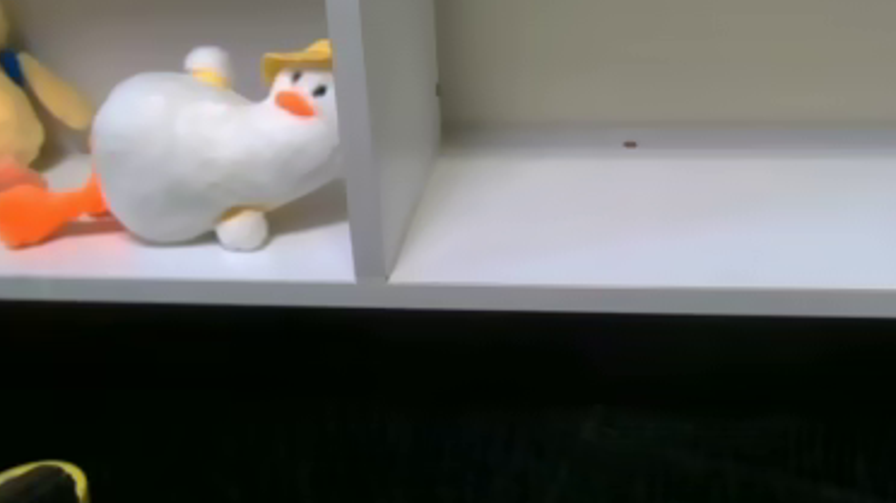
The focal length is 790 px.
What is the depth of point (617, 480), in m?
0.341
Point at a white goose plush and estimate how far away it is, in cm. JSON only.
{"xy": [208, 155], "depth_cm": 33.2}
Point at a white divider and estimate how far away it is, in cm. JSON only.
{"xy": [379, 34], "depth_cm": 30.8}
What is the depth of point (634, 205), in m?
0.382
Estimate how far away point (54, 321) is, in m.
0.474
